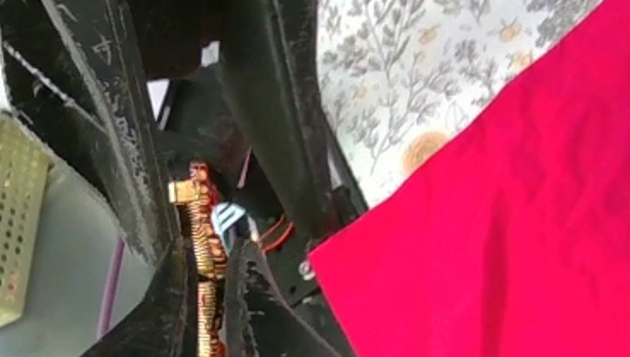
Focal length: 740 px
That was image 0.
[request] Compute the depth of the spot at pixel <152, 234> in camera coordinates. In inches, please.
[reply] 6.3
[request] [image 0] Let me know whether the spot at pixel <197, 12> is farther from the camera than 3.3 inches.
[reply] Yep.
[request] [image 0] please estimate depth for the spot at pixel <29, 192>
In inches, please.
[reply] 33.5
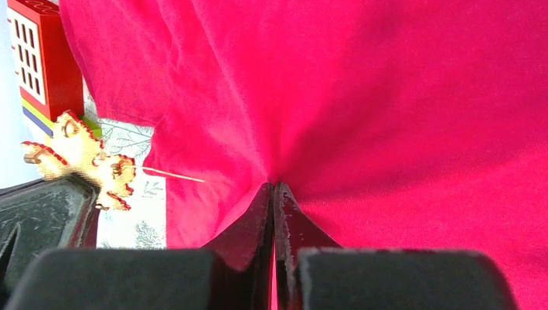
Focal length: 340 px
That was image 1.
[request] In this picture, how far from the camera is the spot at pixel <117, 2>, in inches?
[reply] 8.9
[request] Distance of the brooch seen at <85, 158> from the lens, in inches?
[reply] 5.2
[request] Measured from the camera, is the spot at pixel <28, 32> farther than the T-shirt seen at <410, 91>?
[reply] Yep.
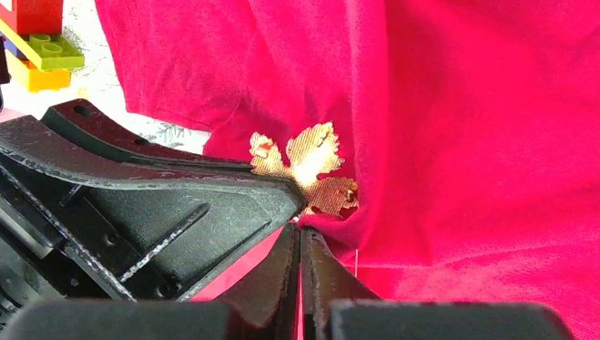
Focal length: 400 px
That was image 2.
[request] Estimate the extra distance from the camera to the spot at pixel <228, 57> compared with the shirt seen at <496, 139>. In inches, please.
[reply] 2.7
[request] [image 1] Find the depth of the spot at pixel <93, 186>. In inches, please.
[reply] 5.5
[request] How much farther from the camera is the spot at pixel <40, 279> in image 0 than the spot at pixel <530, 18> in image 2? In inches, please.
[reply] 26.2
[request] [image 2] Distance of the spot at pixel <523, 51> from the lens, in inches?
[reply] 5.5
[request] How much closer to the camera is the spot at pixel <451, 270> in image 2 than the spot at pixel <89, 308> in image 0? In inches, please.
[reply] 21.1
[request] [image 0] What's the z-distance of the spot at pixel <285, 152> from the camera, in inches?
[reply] 6.9
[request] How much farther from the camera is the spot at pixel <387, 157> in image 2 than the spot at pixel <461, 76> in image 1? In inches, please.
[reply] 1.7
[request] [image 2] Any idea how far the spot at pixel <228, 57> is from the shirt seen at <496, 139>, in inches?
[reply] 5.6
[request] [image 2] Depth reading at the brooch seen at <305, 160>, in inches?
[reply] 5.9
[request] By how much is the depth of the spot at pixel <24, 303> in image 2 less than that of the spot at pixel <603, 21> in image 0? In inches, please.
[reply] 12.5
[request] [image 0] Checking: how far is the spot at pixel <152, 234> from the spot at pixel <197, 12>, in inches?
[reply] 3.0
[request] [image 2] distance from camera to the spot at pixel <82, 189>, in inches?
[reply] 6.2
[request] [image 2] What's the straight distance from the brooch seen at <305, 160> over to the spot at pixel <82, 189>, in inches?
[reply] 3.5
